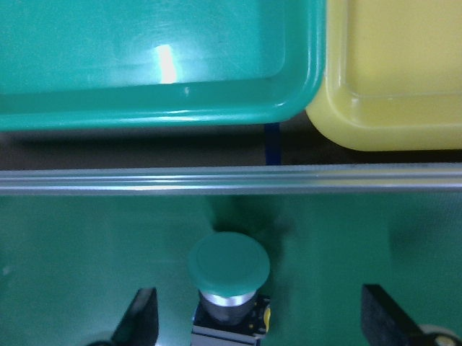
Question: is the green-capped button @ 228,264 left of the jaws
Answer yes or no.
Answer: yes

